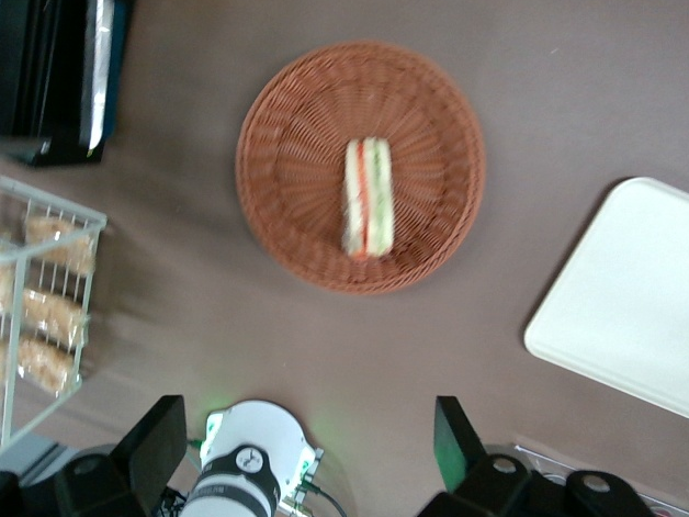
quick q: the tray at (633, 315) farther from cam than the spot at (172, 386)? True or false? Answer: false
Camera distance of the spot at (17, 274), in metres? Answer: Roughly 0.483 m from the viewpoint.
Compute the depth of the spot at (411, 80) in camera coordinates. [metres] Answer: I'd estimate 0.483 m.
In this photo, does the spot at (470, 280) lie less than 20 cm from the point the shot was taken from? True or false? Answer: false
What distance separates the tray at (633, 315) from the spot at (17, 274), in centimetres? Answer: It's about 76.9 cm.
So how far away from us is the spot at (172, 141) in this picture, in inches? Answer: Roughly 22.7 in from the viewpoint.
